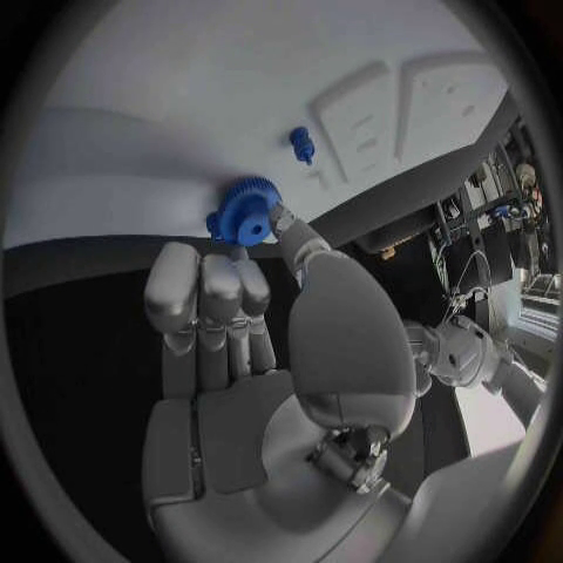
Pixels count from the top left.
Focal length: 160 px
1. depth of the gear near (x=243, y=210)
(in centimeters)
Approximately 12 centimeters.
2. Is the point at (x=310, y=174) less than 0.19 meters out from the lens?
Yes.
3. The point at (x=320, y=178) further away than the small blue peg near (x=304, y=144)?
Yes.
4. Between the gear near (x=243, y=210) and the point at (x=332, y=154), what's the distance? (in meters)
Approximately 0.08 meters.
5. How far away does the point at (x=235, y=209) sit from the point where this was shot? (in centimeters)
Approximately 12 centimeters.
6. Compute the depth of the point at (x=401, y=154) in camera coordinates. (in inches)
Approximately 5 inches.
